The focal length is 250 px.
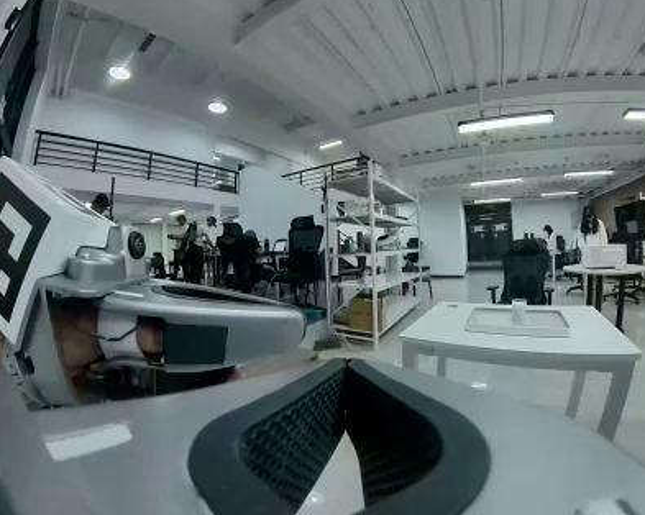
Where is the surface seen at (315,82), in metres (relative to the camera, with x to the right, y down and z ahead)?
(-0.096, -1.632, 2.026)

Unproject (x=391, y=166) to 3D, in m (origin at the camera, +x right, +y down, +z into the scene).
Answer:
(1.097, -1.481, 3.740)

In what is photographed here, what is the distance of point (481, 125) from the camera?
2.00m

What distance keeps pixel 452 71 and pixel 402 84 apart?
18.75 inches

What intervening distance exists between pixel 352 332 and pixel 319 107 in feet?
7.17

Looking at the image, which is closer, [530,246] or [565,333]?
[565,333]

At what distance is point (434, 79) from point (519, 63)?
78.1cm

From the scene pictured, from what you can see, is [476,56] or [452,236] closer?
[476,56]

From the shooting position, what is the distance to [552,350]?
453mm

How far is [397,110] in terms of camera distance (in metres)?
2.28

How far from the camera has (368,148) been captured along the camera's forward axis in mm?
3109

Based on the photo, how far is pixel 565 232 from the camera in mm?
3726

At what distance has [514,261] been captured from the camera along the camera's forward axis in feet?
6.04

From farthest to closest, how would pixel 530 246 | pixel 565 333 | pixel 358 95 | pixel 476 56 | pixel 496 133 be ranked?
pixel 496 133
pixel 358 95
pixel 530 246
pixel 476 56
pixel 565 333

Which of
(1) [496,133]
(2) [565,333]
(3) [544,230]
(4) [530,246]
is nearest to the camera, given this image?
(2) [565,333]

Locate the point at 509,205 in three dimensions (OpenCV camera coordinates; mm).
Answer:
(3916, -1079, 4275)

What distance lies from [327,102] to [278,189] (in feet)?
15.65

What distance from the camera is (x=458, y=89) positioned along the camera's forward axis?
189.1 centimetres

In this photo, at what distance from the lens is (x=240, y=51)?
4.514 feet

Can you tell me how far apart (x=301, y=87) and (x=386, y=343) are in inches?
95.88

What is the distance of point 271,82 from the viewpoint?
5.887 ft

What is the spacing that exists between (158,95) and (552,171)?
832.0 cm

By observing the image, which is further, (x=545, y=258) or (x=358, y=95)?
(x=358, y=95)
